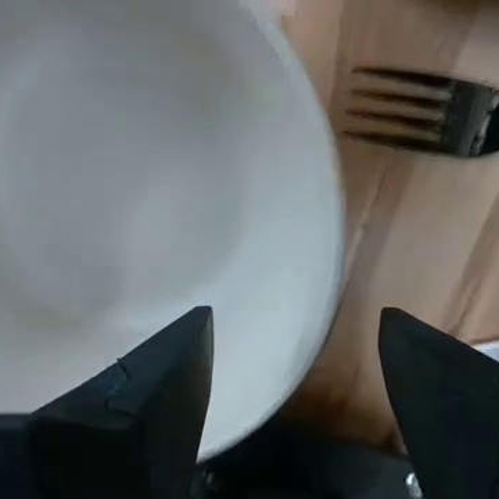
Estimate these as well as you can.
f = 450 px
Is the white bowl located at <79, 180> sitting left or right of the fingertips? My answer: left.
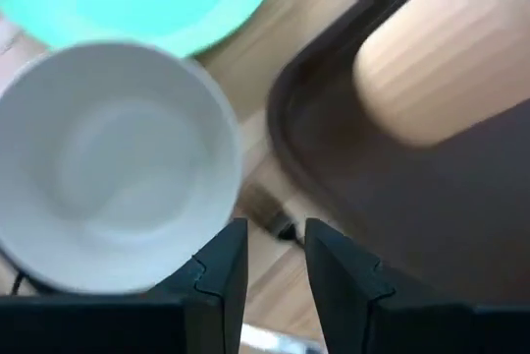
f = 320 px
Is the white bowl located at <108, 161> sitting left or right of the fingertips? My answer: left.
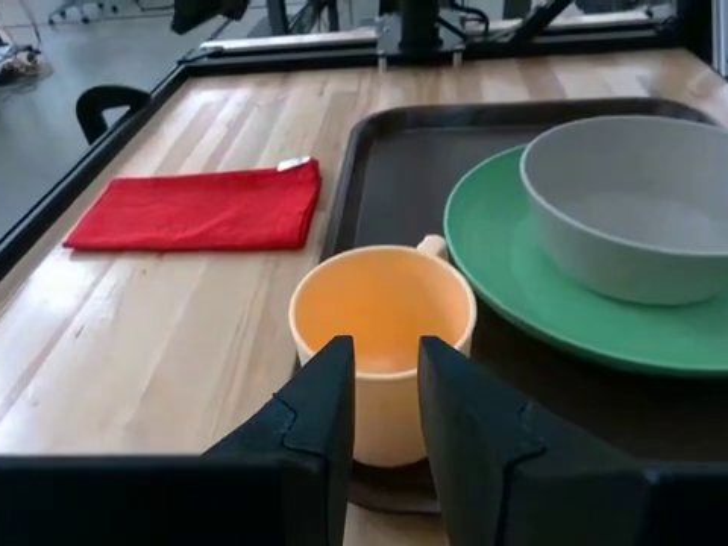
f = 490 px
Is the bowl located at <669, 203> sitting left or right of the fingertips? My answer: right.
